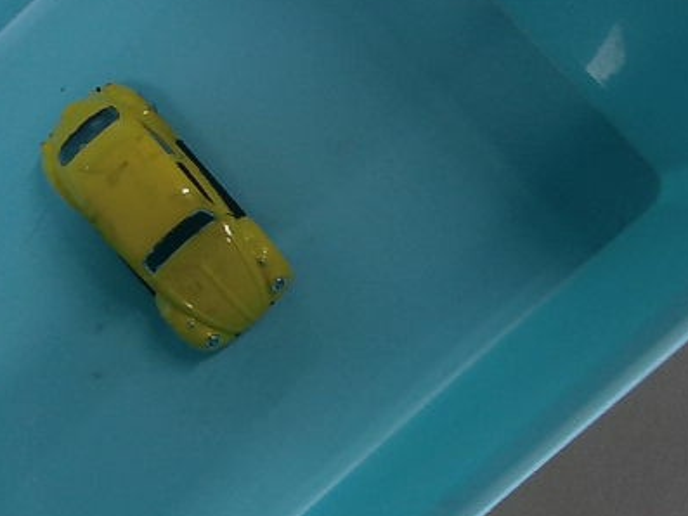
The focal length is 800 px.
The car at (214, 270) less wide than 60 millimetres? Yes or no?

Yes.

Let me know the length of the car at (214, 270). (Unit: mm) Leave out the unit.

108

